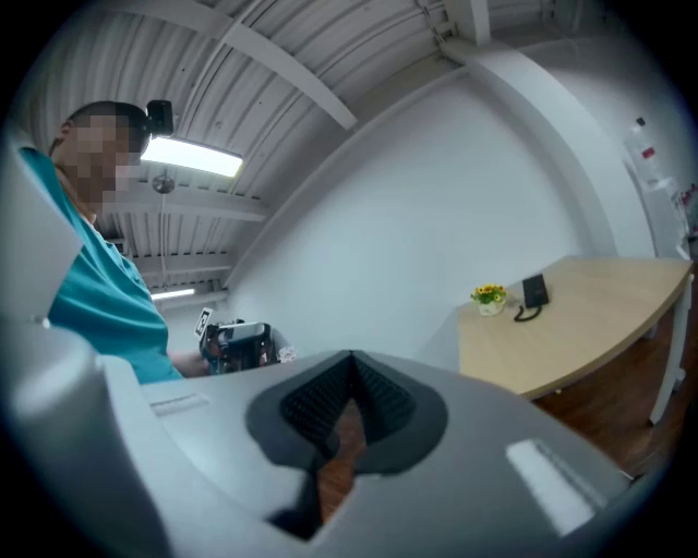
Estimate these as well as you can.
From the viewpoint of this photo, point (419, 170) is 1066 mm away.
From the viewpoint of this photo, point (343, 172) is 1405 mm away.
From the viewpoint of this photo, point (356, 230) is 1412 mm away.
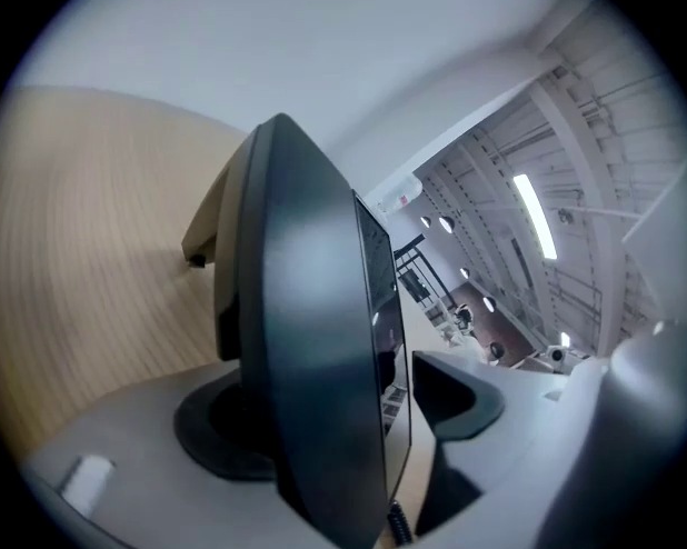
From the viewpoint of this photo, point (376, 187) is 727 mm away.
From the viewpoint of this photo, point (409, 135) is 593 mm away.
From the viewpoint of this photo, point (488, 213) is 2790 mm away.
